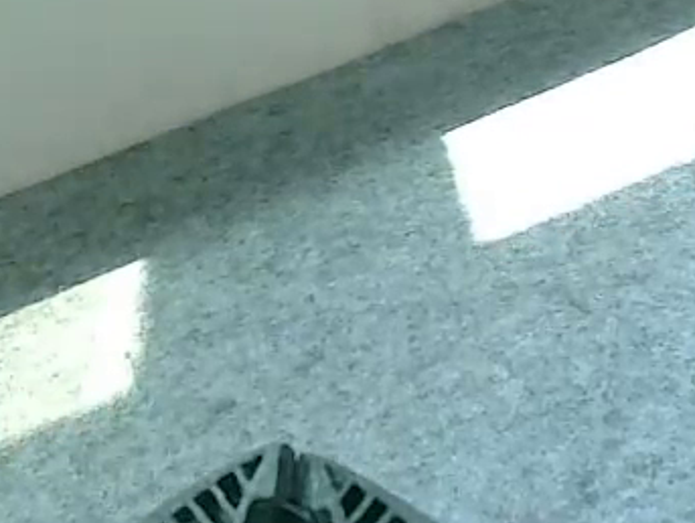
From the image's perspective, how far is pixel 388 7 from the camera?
0.49 meters

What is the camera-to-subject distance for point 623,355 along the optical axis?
279 millimetres

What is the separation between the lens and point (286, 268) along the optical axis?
0.35 m

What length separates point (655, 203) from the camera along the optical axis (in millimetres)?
336

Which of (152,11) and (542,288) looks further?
(152,11)

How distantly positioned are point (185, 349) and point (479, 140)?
6.29 inches

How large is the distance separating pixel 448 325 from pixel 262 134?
0.18 meters

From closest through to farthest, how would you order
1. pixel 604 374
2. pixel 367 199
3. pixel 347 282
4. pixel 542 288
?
pixel 604 374
pixel 542 288
pixel 347 282
pixel 367 199

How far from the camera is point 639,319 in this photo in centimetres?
29.0

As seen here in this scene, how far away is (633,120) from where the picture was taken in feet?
1.26

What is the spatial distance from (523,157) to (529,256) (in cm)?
6.8

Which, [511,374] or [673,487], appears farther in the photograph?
[511,374]

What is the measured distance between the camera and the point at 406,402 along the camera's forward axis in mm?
283

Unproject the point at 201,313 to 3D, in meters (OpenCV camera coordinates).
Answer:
(-0.055, 0.020, 0.343)

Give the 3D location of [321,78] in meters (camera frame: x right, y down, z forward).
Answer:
(-0.014, -0.096, 0.483)

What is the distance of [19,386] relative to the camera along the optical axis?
33.3 centimetres

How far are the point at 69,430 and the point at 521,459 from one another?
0.15 m

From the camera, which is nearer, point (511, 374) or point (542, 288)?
point (511, 374)

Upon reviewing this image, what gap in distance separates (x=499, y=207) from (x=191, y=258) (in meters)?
0.13

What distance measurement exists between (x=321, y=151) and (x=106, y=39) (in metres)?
0.12

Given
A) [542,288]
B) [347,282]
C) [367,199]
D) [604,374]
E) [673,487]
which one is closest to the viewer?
[673,487]

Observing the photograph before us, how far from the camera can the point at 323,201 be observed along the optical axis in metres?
0.39

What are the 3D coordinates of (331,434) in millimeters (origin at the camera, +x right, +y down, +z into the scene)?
(-5, 53, 279)
